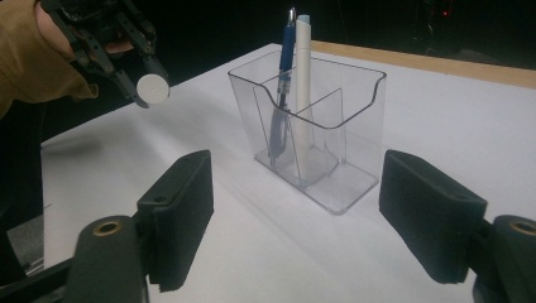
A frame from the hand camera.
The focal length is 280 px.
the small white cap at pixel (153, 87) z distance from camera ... 272 millimeters
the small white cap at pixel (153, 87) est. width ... 29 millimeters
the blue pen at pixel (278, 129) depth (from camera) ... 226 millimeters
